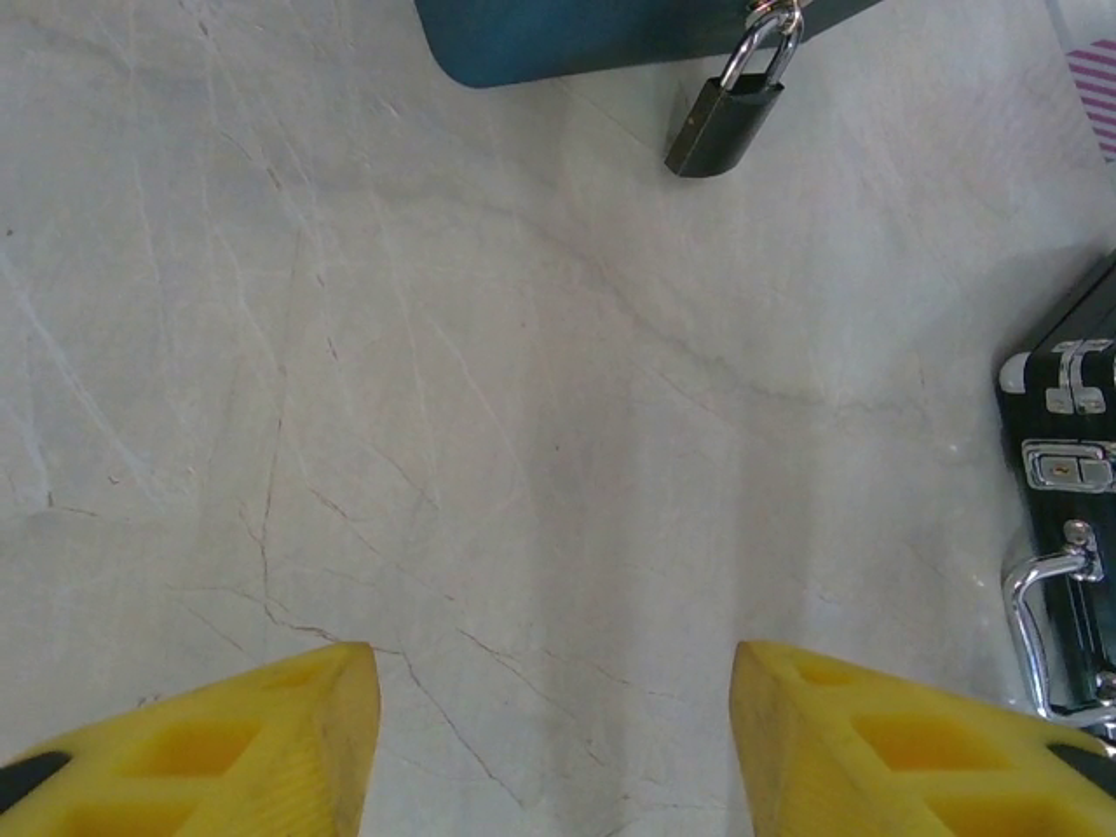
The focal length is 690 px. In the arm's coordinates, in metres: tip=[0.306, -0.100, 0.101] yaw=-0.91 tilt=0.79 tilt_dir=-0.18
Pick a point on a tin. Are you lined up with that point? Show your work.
Tin: at (576, 32)
Going straight down, the gripper lands at: (335, 583)
Error right in the picture ≈ 0.041 m
Error up in the picture ≈ 0.126 m
Picture right, in the arm's axes = (cos(yaw), sin(yaw)) = (cos(-0.91), sin(-0.91)) = (0.614, -0.790)
Picture up, in the arm's axes = (-sin(yaw), cos(yaw)) = (0.790, 0.614)
Move = error right × picture right + error up × picture up = 0.041 × (0.614, -0.790) + 0.126 × (0.790, 0.614) = (0.125, 0.045) m
New position = tip + move = (0.306, -0.100) + (0.125, 0.045) = (0.431, -0.055) m
Distance to move = √(0.125² + 0.045²) = 0.133 m
Lined up (within 0.02 m)? 0.133 ≥ 0.02, so no
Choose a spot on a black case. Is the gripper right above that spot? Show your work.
Black case: at (1068, 436)
Going straight down, the gripper lands at: (335, 583)
Error right in the picture ≈ 0.335 m
Error up in the picture ≈ 0.035 m
Picture right, in the arm's axes = (cos(yaw), sin(yaw)) = (cos(-0.91), sin(-0.91)) = (0.614, -0.790)
Picture up, in the arm's axes = (-sin(yaw), cos(yaw)) = (0.790, 0.614)
Move = error right × picture right + error up × picture up = 0.335 × (0.614, -0.790) + 0.035 × (0.790, 0.614) = (0.233, -0.243) m
New position = tip + move = (0.306, -0.100) + (0.233, -0.243) = (0.539, -0.343) m
Distance to move = √(0.233² + (-0.243)²) = 0.337 m
Lined up (within 0.02 m)? 0.337 ≥ 0.02, so no
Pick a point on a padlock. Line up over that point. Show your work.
Padlock: at (726, 119)
Going straight down, the gripper lands at: (335, 583)
Error right in the picture ≈ 0.103 m
Error up in the picture ≈ 0.126 m
Picture right, in the arm's axes = (cos(yaw), sin(yaw)) = (cos(-0.91), sin(-0.91)) = (0.614, -0.790)
Picture up, in the arm's axes = (-sin(yaw), cos(yaw)) = (0.790, 0.614)
Move = error right × picture right + error up × picture up = 0.103 × (0.614, -0.790) + 0.126 × (0.790, 0.614) = (0.163, -0.004) m
New position = tip + move = (0.306, -0.100) + (0.163, -0.004) = (0.469, -0.104) m
Distance to move = √(0.163² + (-0.004)²) = 0.163 m
Lined up before moving (within 0.02 m)? 0.163 ≥ 0.02, so no
